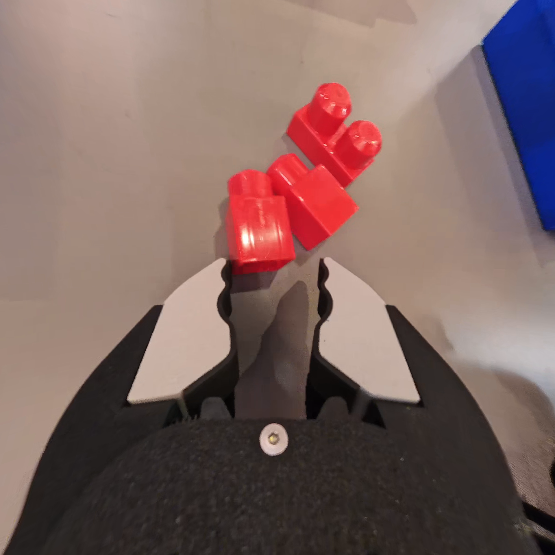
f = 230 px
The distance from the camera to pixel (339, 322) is 8.3 cm.
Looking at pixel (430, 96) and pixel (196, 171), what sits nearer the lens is pixel (196, 171).
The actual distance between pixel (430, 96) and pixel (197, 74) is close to 24.1 cm.
